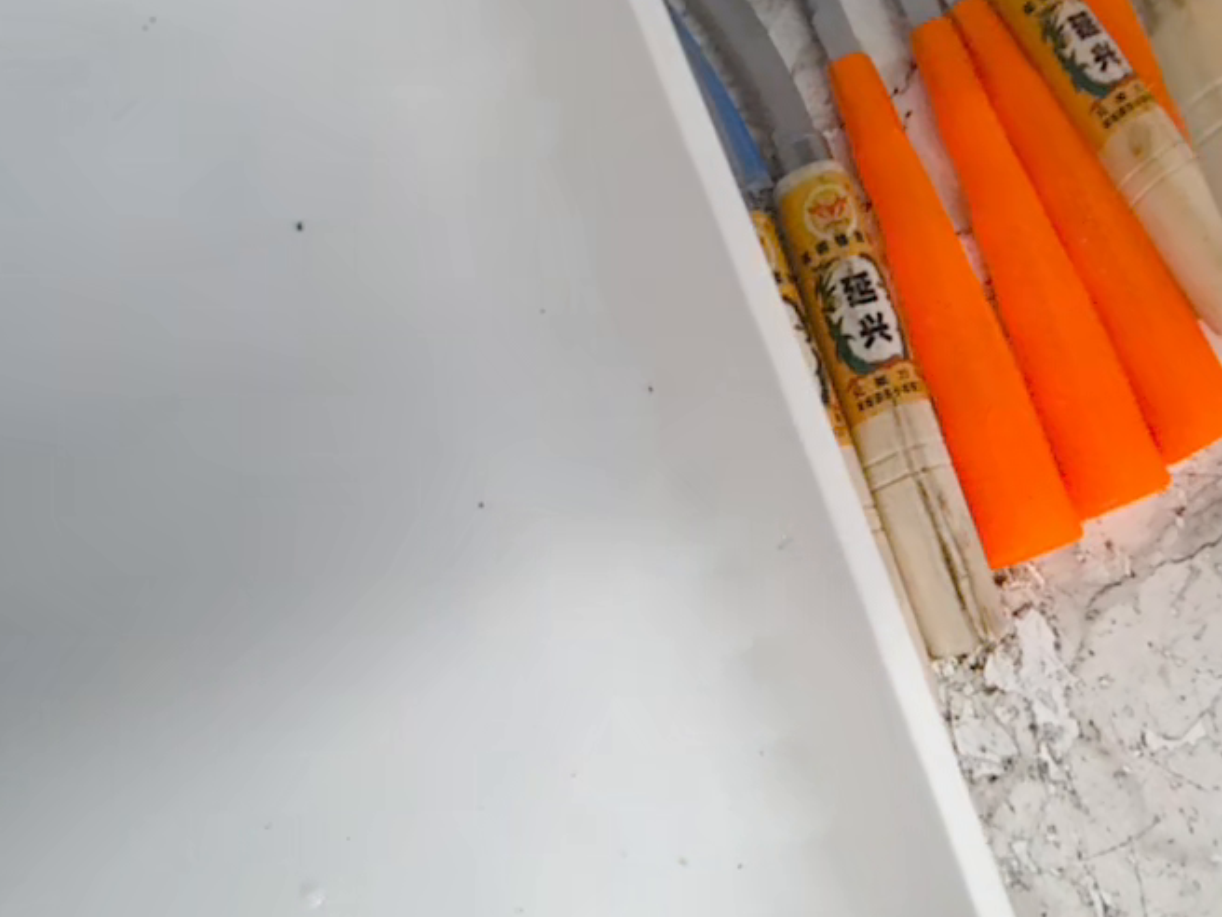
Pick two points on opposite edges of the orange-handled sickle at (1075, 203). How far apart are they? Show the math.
Physical size: about 14.4 cm
Endpoints: (962, 2), (1211, 442)
Size in pixels = sqrt((1211 - 962)^2 + (442 - 2)^2) = 506 px
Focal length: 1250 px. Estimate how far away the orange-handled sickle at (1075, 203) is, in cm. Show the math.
Depth = focal length * physical size / size in pixels = 1250 * 14.4 / 506 = 35.6 cm
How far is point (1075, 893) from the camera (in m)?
0.33
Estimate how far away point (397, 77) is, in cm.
33.0
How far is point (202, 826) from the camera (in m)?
0.27
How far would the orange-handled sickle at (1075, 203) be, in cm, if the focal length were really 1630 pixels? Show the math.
Depth = focal length * physical size / size in pixels = 1630 * 14.4 / 506 = 46.4 cm
